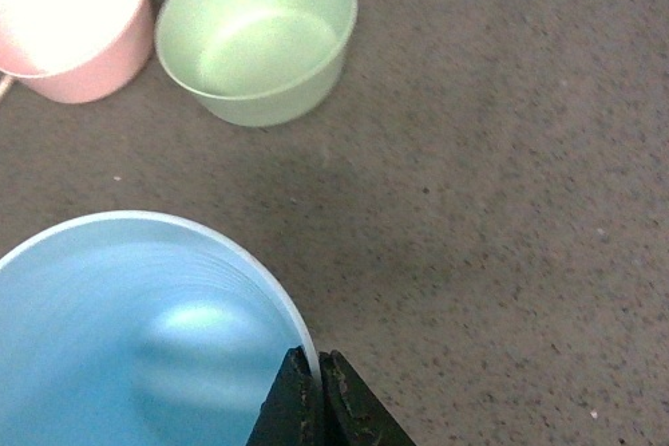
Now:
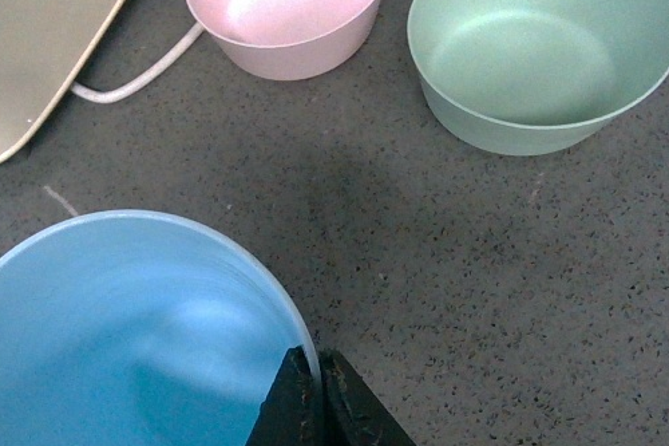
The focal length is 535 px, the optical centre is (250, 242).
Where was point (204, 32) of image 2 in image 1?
[14, 77]
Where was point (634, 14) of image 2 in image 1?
out of view
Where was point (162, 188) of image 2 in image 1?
out of view
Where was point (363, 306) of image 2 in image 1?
hidden
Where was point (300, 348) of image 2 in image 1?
on the gripper
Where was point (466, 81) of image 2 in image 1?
[229, 75]
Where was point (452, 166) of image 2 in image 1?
[226, 146]
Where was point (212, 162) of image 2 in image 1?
[33, 182]
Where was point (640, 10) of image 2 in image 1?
out of view
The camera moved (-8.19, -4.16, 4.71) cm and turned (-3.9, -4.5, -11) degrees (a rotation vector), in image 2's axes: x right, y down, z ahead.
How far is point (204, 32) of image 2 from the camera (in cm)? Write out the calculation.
Same point in image 1: (14, 77)
Lens distortion: small
With the camera's turn undone = (14, 77) rotated by (3.9, 4.5, 11) degrees = (96, 3)
Parallax in x = 96 - 204 = -108 px
Pixels from centre = 96 - 250 = -154 px
Depth = (focal length · move right - pixels from centre · move ahead) / parallax = (535 · (-8.19) - (-154) · 4.71) / (-108) = (-4381.65 - (-725.34)) / (-108) = -3656.31 / (-108) = 33.9 cm
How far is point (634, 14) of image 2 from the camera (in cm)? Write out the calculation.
Same point in image 1: out of view, so can't triangulate
Depth ≈ 25.3 cm
